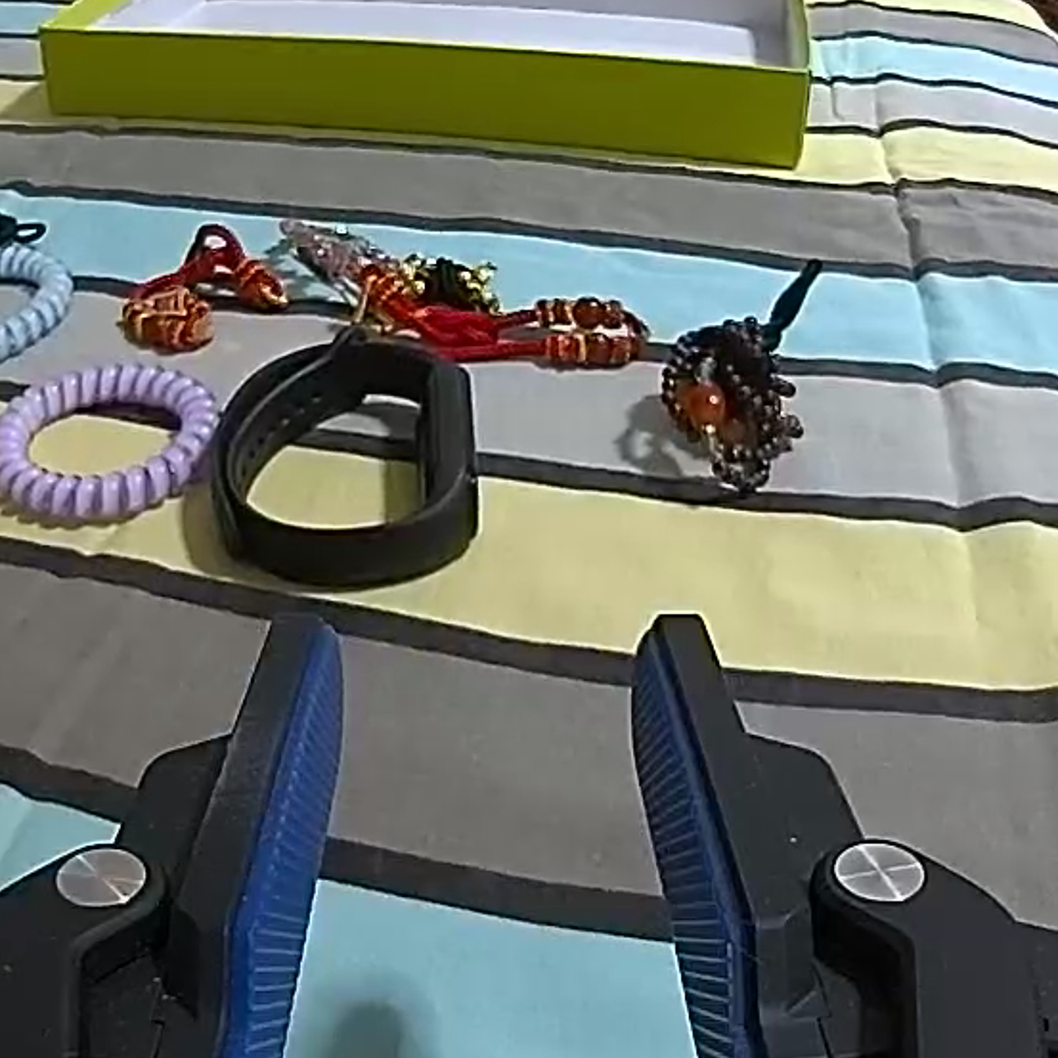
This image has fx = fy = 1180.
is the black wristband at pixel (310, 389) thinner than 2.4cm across no
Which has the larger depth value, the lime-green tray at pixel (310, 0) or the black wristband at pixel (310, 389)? the lime-green tray
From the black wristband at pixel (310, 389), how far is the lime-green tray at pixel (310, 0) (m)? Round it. 0.33m
